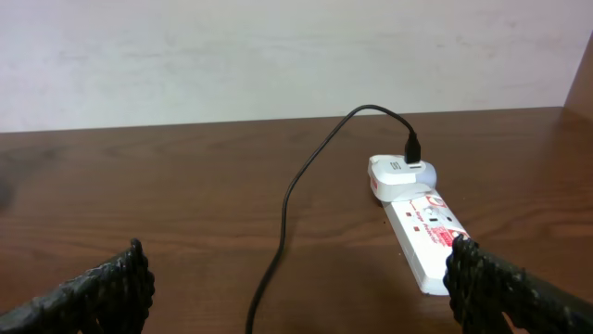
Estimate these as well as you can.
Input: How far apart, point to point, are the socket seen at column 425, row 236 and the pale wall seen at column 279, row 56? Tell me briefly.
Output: Somewhere around 16.0 in.
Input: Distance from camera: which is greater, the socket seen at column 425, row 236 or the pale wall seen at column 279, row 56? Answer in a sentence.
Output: That would be the pale wall.
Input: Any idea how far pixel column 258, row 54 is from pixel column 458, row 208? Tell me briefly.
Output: Somewhere around 16.2 in.
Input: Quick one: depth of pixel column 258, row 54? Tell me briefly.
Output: Somewhere near 21.6 in.
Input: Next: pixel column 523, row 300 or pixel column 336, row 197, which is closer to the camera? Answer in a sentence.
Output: The closer one is pixel column 523, row 300.
